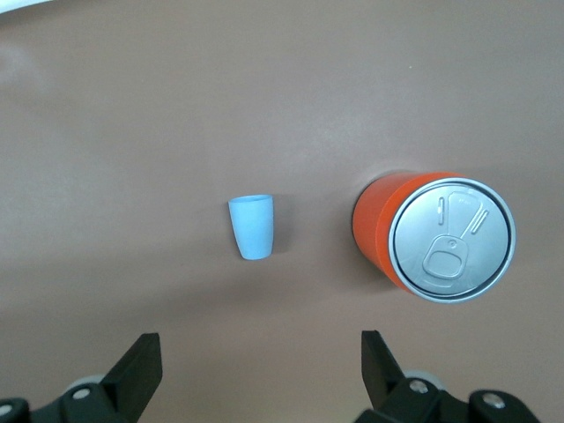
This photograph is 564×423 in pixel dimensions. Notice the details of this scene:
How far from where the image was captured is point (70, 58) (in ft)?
1.997

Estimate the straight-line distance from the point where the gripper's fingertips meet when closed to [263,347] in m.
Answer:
0.548

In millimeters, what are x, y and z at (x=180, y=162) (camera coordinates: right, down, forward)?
(-192, -93, 629)

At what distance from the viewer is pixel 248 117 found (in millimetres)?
617

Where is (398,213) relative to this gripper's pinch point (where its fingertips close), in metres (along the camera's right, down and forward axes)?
(0.158, -0.059, 0.274)

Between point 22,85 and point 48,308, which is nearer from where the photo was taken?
point 22,85

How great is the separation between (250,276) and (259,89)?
0.346 m

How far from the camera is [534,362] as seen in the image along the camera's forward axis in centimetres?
66.4

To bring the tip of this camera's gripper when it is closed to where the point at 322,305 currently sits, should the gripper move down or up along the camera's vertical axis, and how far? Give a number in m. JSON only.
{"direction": "down", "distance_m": 0.119}

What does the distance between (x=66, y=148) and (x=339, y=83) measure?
0.516 m

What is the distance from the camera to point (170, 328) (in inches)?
26.30

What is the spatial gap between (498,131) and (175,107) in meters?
0.586

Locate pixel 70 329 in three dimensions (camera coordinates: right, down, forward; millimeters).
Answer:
(-424, 231, 672)

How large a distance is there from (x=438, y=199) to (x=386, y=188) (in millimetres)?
99

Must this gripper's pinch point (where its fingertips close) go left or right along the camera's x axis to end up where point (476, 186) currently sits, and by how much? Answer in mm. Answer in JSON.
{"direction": "right", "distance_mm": 257}

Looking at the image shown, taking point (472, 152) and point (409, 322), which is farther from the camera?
point (409, 322)

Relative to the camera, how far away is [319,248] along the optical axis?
64.6 cm

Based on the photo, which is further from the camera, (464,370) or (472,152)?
(464,370)

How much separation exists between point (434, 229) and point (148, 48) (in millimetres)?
563

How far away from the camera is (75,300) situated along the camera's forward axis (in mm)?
664

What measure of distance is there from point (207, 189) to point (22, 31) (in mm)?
430

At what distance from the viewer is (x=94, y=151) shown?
2.061ft

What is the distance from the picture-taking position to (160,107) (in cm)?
61.7

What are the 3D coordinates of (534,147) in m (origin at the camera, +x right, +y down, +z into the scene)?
(0.455, -0.119, 0.614)

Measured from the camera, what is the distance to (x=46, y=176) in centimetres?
63.5
